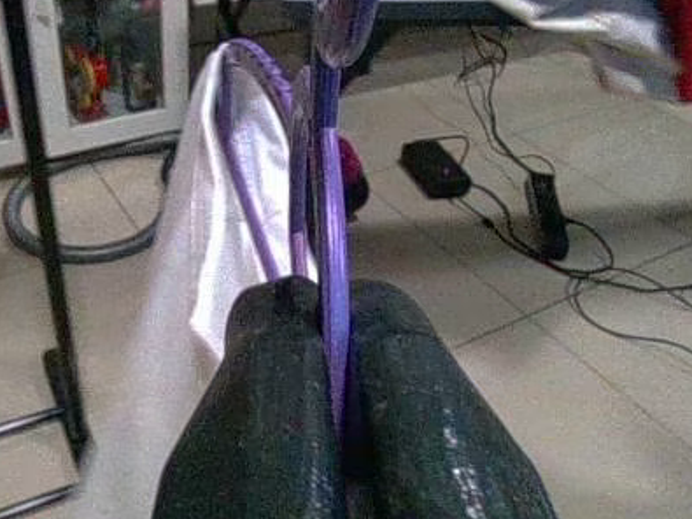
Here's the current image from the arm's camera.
Question: Does the camera see the black rack pole at (25, 118) at a greater distance than the spot at pixel (433, 174)?
Answer: No

Question: Camera distance of the spot at pixel (293, 346)? Report lengths in centimetres.
Answer: Its depth is about 7.2 cm.

Question: depth of the spot at pixel (680, 4)
Report lengths in centimetres.
Answer: Estimated at 59.6 cm.

